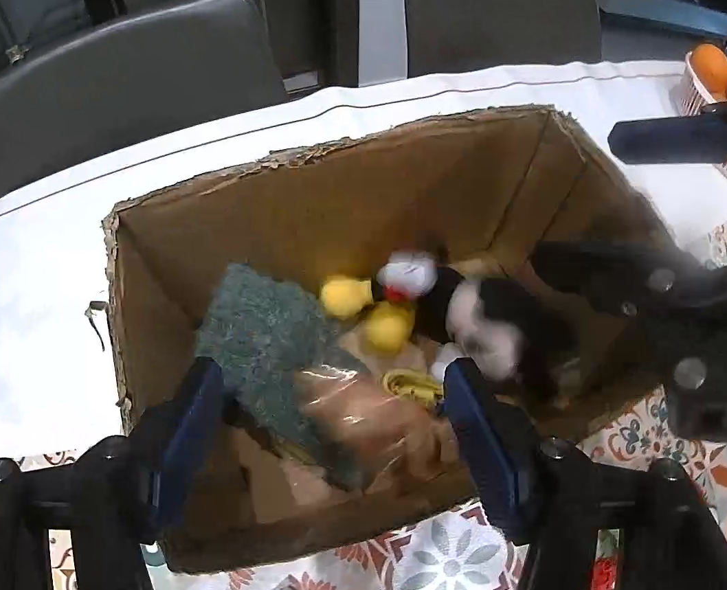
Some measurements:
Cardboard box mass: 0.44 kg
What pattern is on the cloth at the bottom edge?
It has colourful floral, tile-like motifs on a white background.
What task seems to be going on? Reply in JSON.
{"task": "picking up or placing items in a cardboard box"}
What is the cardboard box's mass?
The cardboard box's mass is 0.44 kg.
Give me the range from the camera to the open cardboard box at (x=338, y=175). (Unit: millimetres) No need to be exact.
185 mm
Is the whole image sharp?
No, parts of it are blurred, especially the black and white plush item and the dark gripper at the right.
Which is the more faraway one, the point at (x=362, y=97) or the teal fuzzy cloth at (x=262, y=333)?
The point at (x=362, y=97)
